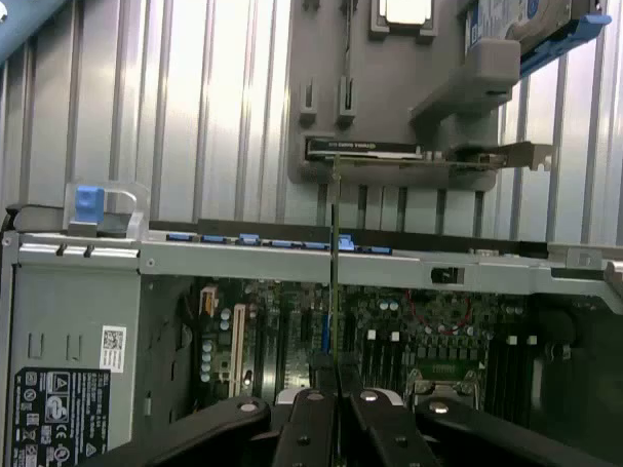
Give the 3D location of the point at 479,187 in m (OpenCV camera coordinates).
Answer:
(0.161, -0.044, 0.383)

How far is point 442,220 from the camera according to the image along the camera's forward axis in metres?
0.397

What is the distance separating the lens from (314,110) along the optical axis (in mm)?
379

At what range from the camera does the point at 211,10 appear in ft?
1.279

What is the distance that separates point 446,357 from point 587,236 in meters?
0.193

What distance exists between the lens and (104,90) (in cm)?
38.4

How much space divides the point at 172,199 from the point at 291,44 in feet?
0.623

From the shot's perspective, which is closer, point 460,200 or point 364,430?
point 364,430

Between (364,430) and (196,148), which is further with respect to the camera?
(196,148)

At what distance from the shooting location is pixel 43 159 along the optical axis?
38.0cm

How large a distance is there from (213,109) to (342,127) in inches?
4.91

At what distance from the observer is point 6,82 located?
1.243 ft

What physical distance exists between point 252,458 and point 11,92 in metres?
0.431

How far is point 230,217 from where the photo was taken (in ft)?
1.282

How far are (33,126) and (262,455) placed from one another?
408 mm

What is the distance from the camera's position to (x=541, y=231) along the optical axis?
15.97 inches

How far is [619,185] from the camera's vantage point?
0.410 metres

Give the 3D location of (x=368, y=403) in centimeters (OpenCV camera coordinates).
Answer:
(1.5, 4.4, 10.4)

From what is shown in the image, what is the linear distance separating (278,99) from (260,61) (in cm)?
4.1

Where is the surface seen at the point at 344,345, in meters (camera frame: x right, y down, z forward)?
(0.032, 0.108, 0.388)

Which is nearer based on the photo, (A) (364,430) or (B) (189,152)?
(A) (364,430)
